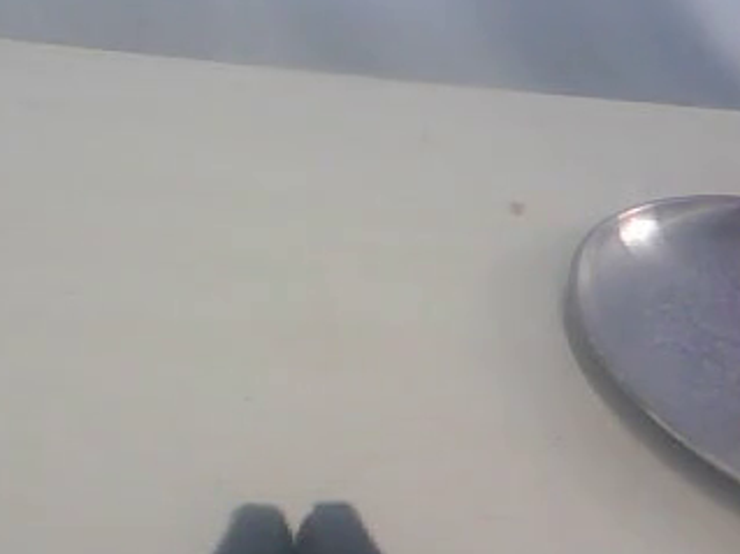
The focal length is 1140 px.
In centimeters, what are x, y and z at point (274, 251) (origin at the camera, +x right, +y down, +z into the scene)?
(-4.3, -1.1, 50.9)

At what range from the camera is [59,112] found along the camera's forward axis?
0.585 m

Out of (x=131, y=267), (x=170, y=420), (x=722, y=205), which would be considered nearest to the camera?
(x=170, y=420)

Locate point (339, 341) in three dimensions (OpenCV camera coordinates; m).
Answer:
(-0.012, 0.026, 0.460)

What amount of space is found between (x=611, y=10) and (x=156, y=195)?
471mm

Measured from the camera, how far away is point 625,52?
89.3 cm

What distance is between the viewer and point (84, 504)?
35.9 centimetres

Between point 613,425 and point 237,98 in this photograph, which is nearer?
point 613,425

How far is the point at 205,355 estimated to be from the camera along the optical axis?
436 millimetres

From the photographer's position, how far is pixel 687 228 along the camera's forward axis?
1.870 feet

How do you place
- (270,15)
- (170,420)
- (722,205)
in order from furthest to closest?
(270,15) > (722,205) > (170,420)

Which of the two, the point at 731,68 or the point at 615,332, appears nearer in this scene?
the point at 615,332

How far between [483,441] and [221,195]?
19.2cm

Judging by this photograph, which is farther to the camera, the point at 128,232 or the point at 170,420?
the point at 128,232

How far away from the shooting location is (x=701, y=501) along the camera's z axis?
415 millimetres

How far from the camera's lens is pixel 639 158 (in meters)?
0.670

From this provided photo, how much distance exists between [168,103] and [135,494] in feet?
0.986

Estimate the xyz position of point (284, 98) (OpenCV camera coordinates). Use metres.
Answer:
(-0.049, -0.101, 0.648)

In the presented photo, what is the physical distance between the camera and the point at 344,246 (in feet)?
1.719

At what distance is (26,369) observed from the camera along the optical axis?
1.346 feet

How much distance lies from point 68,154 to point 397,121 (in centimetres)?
19.2

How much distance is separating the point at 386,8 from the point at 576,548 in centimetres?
54.9

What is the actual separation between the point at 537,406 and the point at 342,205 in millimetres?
160
